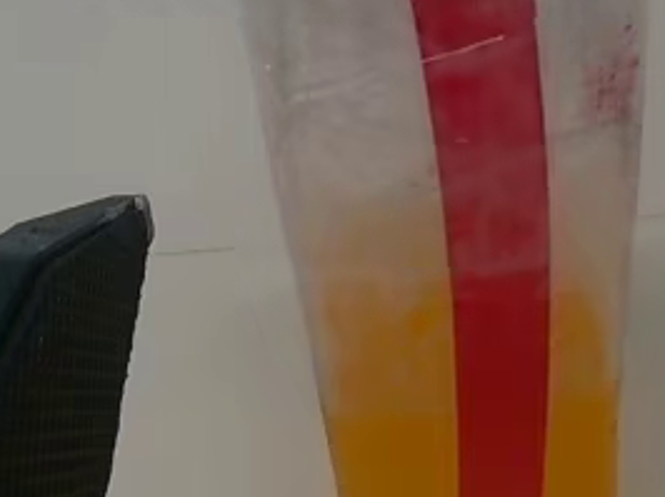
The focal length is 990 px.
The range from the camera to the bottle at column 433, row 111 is 10.5 cm.
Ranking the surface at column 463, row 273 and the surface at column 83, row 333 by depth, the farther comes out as the surface at column 463, row 273.
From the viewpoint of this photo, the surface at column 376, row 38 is 10.1 cm away.
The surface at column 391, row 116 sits 10.7 cm from the camera.
